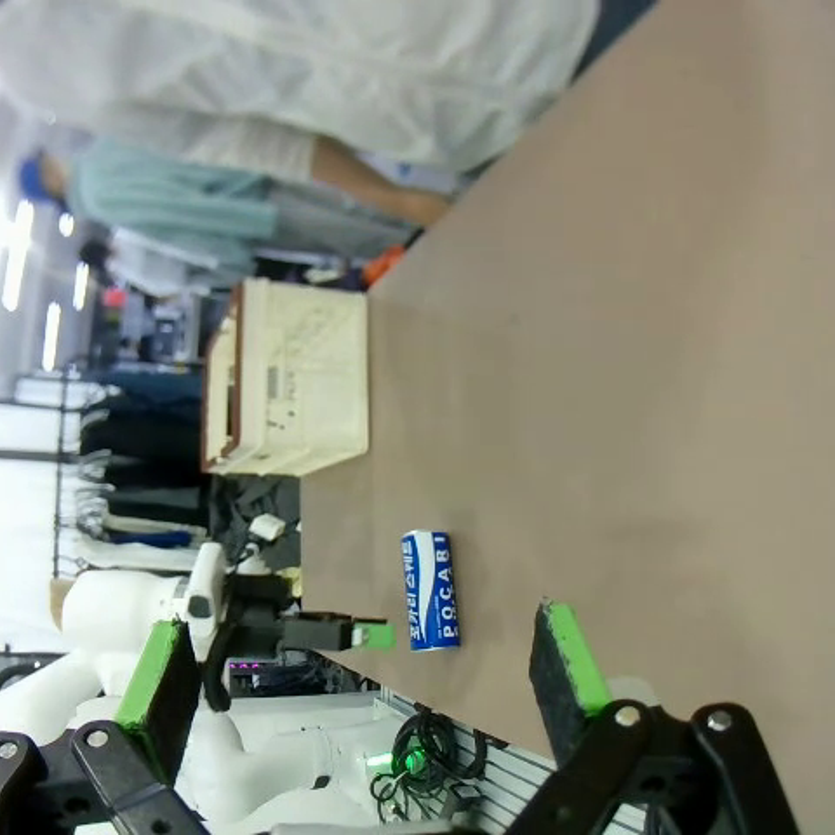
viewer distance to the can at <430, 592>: 66 cm
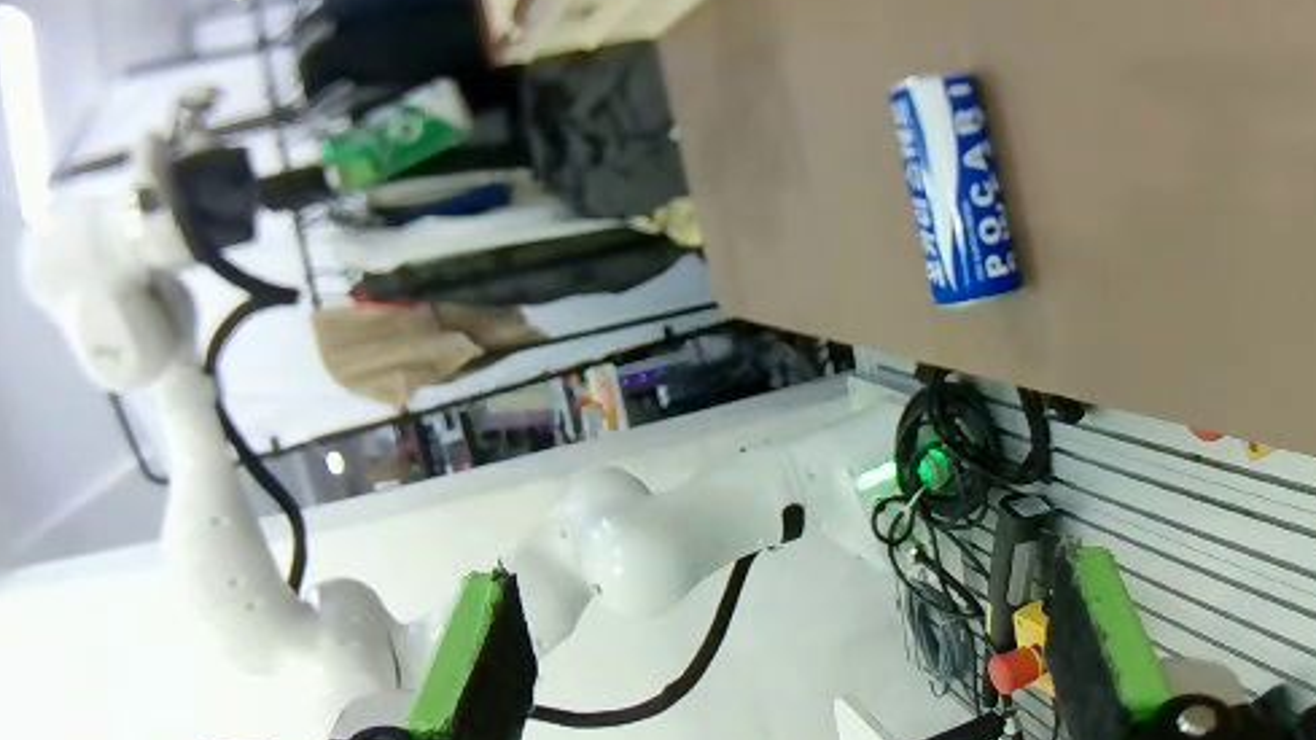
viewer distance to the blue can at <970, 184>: 54 cm
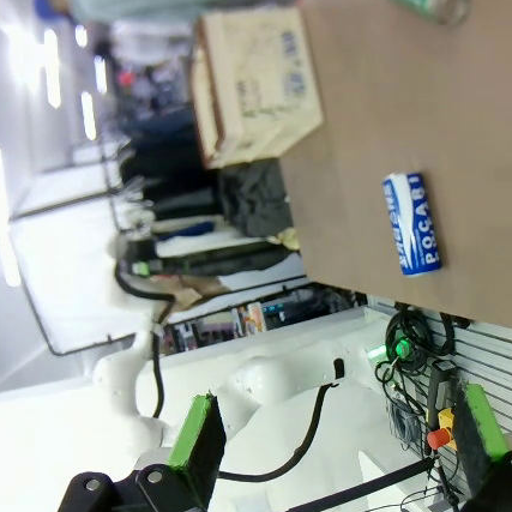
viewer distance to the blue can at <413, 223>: 54 cm
